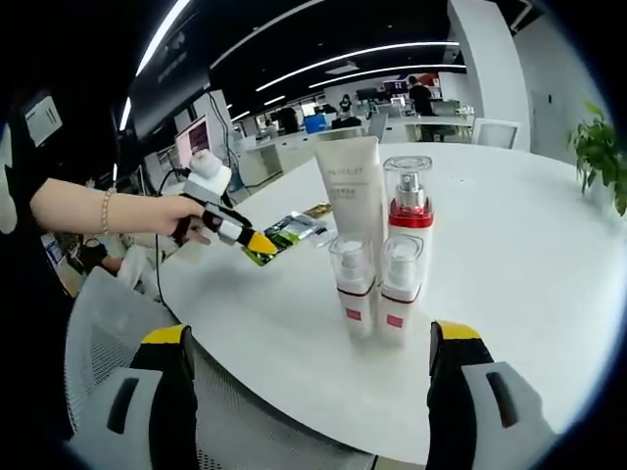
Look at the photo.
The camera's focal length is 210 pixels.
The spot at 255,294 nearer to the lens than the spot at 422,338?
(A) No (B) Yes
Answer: A
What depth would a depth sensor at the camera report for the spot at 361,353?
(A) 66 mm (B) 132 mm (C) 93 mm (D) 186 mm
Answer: D
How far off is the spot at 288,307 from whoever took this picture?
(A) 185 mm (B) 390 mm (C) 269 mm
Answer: C
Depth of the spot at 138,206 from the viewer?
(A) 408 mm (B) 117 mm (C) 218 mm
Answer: C
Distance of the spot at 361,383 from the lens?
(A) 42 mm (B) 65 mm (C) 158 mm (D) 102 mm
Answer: C
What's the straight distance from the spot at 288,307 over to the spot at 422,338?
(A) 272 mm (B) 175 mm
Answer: B
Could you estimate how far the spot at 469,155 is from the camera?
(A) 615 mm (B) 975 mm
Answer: A
